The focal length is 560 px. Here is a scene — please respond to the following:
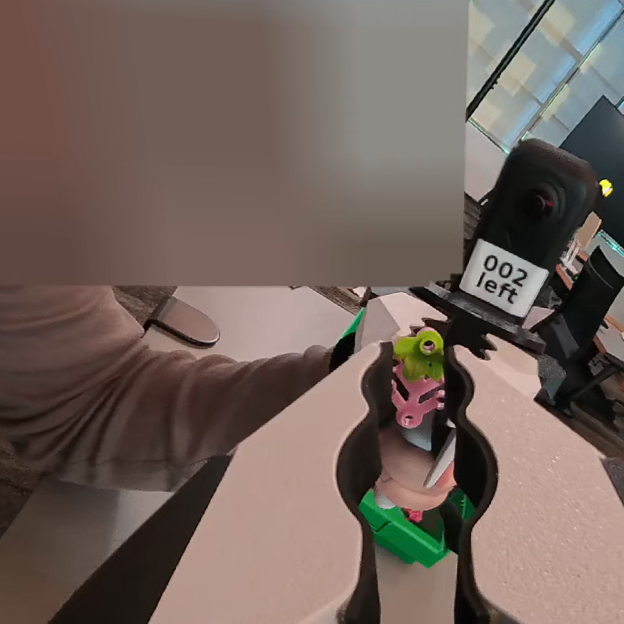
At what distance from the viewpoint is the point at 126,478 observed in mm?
402

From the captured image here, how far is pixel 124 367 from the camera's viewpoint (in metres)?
0.399

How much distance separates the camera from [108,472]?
0.400m

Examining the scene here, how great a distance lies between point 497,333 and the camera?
0.802 feet

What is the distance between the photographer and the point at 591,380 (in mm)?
2592

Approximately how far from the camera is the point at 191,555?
0.256 feet
